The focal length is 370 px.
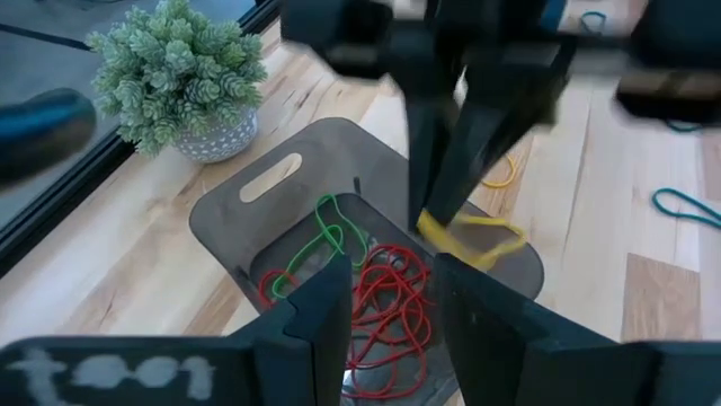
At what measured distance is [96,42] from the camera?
311mm

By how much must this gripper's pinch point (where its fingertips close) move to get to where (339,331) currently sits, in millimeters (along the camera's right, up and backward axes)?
(-15, -7, 32)

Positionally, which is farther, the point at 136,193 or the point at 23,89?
the point at 23,89

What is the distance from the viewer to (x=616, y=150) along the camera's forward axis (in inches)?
13.32

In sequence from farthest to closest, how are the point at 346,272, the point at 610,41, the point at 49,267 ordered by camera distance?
the point at 49,267, the point at 610,41, the point at 346,272

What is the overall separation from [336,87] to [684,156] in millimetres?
357

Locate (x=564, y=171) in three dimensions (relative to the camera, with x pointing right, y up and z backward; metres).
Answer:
(0.184, 0.032, -0.330)

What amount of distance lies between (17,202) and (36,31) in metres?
3.292

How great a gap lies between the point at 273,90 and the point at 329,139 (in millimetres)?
199

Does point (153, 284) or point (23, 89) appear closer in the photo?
point (153, 284)

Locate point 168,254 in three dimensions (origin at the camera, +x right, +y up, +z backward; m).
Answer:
(-0.175, -0.043, -0.327)

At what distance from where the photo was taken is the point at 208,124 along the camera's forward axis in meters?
0.324

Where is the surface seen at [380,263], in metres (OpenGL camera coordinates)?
(0.014, -0.046, -0.295)

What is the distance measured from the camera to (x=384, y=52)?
6.12 inches

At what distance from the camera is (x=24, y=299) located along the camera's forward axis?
31.5 cm

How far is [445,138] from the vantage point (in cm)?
16.0

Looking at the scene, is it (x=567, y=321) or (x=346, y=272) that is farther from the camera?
(x=346, y=272)

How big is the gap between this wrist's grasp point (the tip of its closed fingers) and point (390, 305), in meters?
0.174

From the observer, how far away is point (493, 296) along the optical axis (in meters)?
0.077

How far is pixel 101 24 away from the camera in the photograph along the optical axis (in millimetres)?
2581

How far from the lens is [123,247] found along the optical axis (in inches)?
13.24

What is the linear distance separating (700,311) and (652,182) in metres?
0.115

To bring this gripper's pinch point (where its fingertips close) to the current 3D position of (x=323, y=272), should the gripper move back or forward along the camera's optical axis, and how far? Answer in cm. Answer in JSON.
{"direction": "back", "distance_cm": 1.8}

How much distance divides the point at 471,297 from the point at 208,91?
29.0cm

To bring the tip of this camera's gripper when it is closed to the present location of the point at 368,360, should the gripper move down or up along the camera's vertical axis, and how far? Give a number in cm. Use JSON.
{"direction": "down", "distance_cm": 8.7}

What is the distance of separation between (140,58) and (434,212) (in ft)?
0.918

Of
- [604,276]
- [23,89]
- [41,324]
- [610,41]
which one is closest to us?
[610,41]
